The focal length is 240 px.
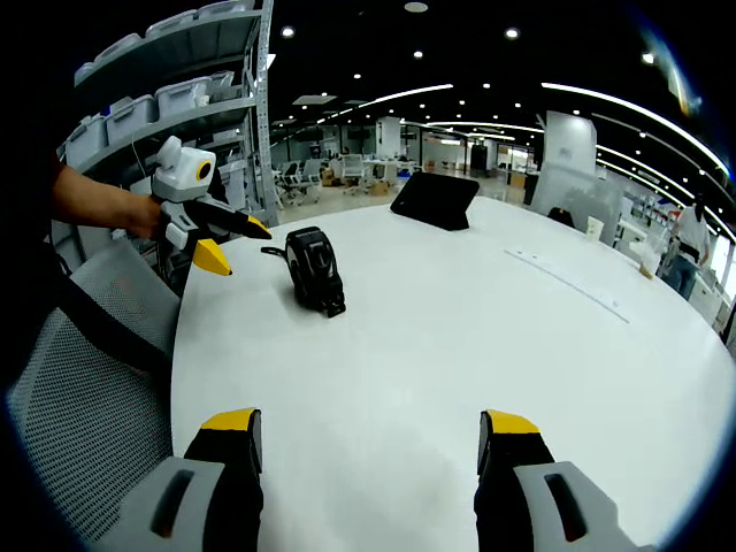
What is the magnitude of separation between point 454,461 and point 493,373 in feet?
0.31

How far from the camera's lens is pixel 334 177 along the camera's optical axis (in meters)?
4.57

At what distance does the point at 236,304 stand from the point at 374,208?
49.3cm

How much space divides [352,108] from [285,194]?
276.6 centimetres

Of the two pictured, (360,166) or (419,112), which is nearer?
(360,166)

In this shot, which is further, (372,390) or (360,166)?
(360,166)

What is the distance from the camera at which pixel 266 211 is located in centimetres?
101.5

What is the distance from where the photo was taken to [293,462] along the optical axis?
0.441ft

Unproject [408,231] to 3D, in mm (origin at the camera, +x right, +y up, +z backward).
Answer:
(80, 127, -502)

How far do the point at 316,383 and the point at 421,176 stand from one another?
0.61 metres

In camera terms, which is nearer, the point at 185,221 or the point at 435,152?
the point at 185,221

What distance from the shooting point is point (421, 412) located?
17.1 centimetres

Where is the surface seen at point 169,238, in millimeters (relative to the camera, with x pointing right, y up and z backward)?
(-200, 53, -176)

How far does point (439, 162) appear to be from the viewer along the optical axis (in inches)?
191.19

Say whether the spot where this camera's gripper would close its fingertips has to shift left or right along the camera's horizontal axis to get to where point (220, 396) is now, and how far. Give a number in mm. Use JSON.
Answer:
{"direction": "left", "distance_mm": 142}

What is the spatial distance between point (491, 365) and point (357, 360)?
129 millimetres

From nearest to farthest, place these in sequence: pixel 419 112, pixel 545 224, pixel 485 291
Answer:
1. pixel 485 291
2. pixel 545 224
3. pixel 419 112

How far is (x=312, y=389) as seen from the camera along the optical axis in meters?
0.19

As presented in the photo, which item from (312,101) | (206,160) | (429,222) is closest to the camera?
(206,160)

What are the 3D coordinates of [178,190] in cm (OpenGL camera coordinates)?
(-21.5, 11.3, -19.1)

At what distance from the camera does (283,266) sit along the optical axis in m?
0.38

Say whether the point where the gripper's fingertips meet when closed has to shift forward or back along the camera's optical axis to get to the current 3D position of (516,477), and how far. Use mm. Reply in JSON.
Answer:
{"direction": "back", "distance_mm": 73}

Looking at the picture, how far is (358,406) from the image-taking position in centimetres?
17.8

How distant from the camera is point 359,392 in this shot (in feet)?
0.62

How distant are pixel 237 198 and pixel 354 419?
1244 mm

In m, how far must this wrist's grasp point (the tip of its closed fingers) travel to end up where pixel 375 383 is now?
0.07

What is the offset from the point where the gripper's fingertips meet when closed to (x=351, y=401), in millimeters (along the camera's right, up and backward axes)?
(-20, -27, -56)
